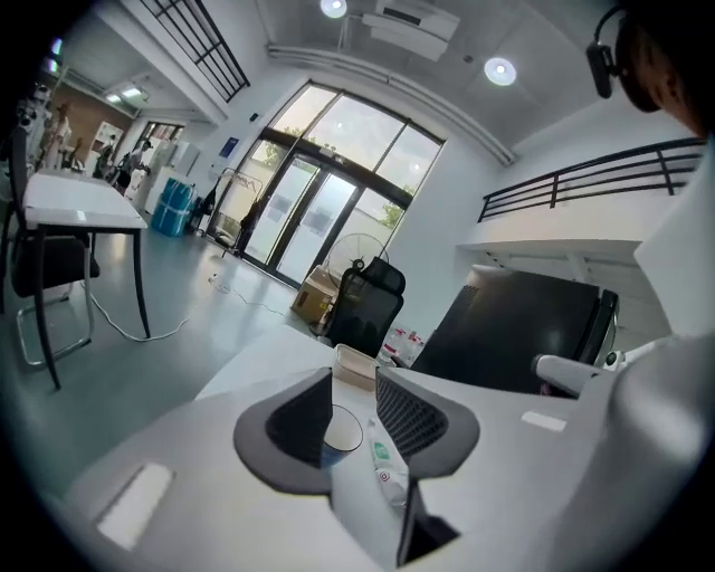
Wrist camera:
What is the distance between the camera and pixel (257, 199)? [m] 2.759
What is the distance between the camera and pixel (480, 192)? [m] 2.714
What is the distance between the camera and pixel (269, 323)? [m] 1.757
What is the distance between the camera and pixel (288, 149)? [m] 2.707
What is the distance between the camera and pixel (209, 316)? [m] 1.238
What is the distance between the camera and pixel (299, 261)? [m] 3.117
